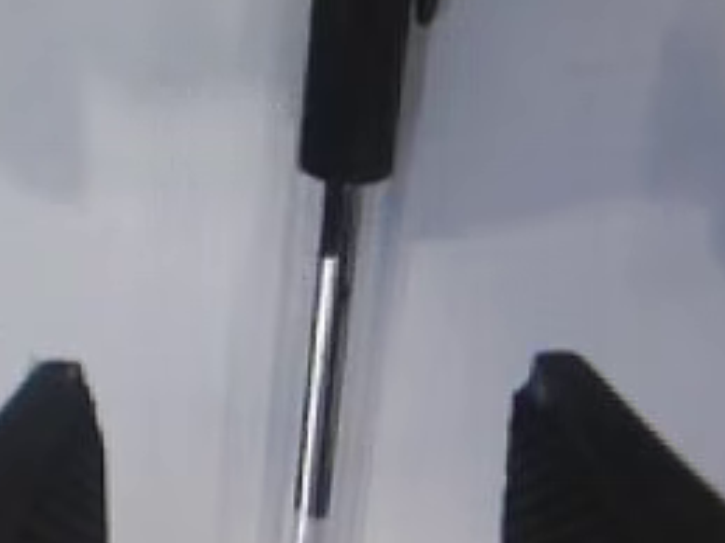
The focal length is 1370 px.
The distance between the camera and the pen @ (359, 23) comes out to five inches.
Seen from the camera, pixel (673, 247) lies at a depth of six inches.
Seen from the camera, pixel (345, 340) lies at a depth of six inches.
